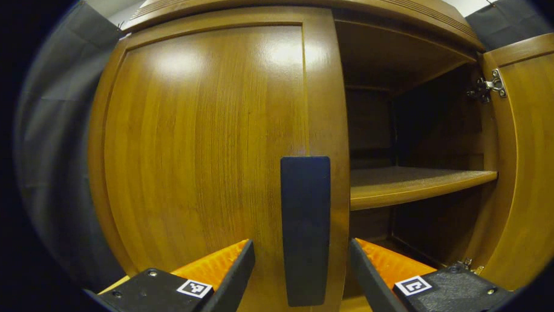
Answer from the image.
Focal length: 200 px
Say which is more distant from the camera: the surface at (440, 57) or the surface at (250, 62).
(A) the surface at (440, 57)
(B) the surface at (250, 62)
Answer:
(A) the surface at (440, 57)
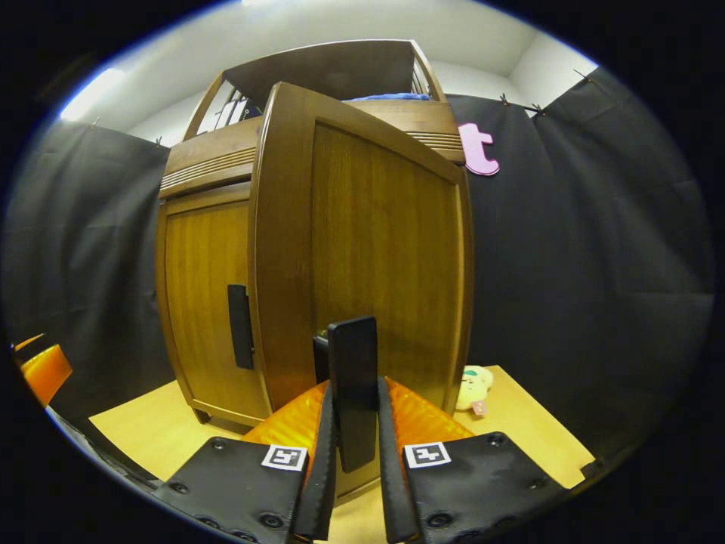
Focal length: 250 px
Say which is more distant from the camera: the surface at (184, 221) or the surface at (475, 369).
(A) the surface at (184, 221)
(B) the surface at (475, 369)
Answer:
(B) the surface at (475, 369)
